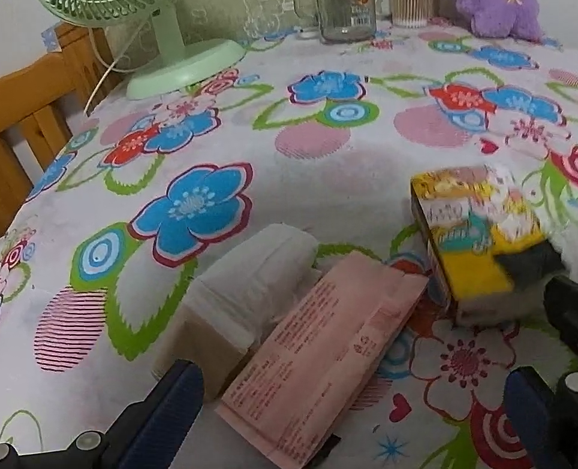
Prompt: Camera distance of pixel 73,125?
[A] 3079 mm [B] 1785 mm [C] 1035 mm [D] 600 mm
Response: D

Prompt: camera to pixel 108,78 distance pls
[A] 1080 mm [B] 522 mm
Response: B

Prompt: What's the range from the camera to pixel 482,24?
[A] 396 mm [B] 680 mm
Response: A

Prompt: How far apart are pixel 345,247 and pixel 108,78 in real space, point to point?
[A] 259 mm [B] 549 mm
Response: B

